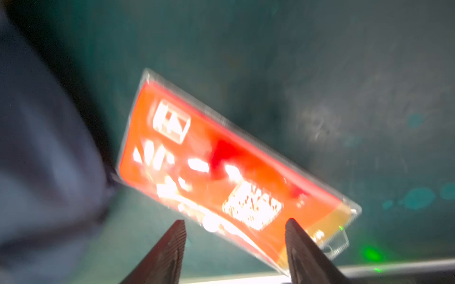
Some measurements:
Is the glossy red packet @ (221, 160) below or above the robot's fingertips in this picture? above
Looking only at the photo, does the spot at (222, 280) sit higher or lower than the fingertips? lower
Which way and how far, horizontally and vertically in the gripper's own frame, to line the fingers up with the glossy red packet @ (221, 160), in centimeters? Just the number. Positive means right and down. -0.6, -2.5
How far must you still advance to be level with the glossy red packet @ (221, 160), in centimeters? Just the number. 3.1
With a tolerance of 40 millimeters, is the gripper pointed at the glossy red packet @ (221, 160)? yes
